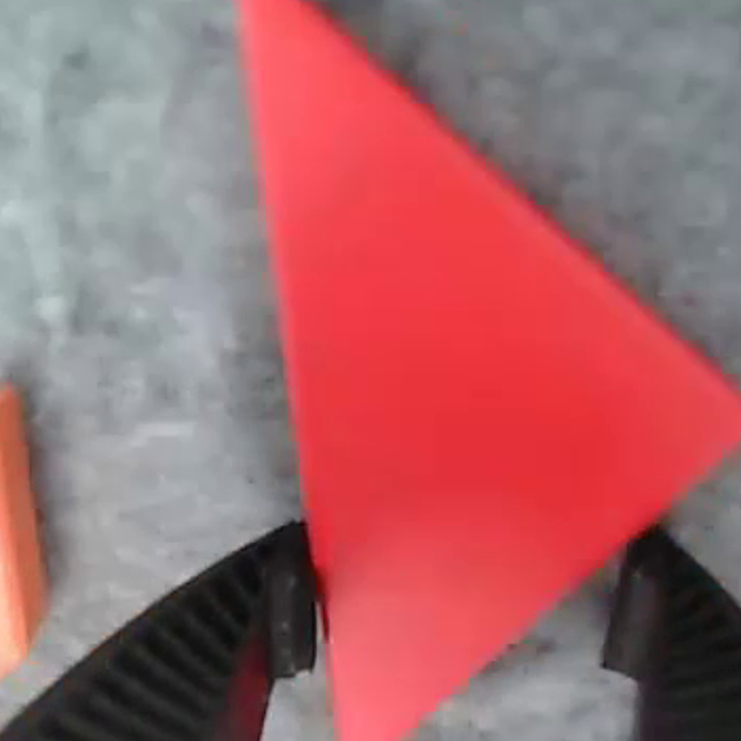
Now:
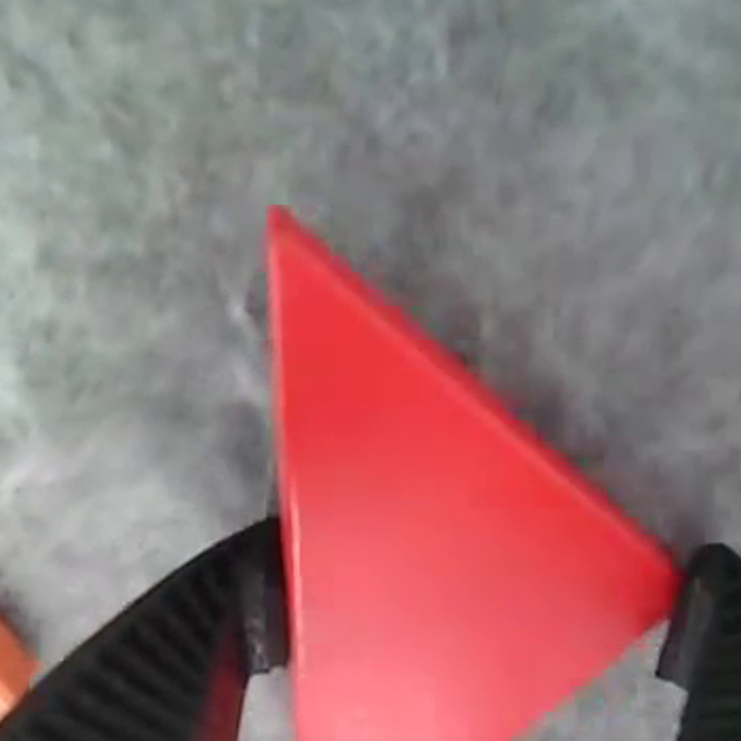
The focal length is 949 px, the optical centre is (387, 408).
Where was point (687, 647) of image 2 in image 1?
on the gripper
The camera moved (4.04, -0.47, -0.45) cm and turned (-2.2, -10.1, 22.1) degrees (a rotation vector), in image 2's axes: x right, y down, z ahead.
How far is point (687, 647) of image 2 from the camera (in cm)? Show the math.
In image 1: it moves with the camera, so can't triangulate
Depth ≈ 10.7 cm
